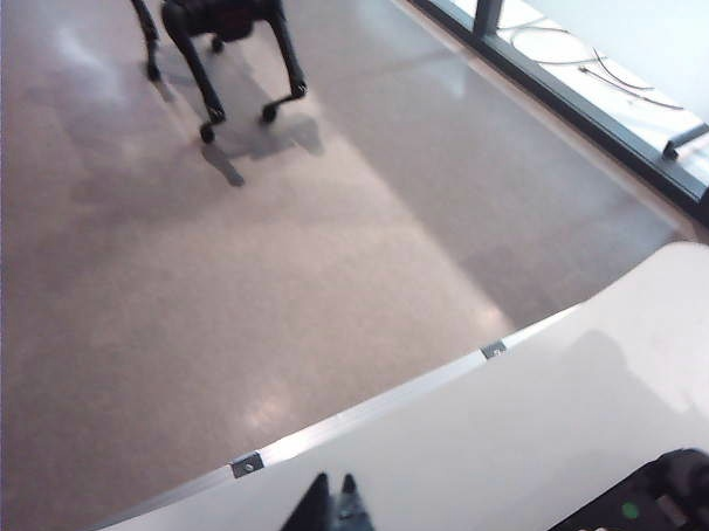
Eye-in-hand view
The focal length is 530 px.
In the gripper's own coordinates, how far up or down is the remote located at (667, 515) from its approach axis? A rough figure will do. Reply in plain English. The gripper's vertical error to the remote located at (667, 515), expressed in its own frame, is 22 cm down.
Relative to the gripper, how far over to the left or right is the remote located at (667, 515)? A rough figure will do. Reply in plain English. To be in line with the remote located at (667, 515), the fingertips should slide 19 cm to the right.
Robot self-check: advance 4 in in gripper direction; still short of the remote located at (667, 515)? yes
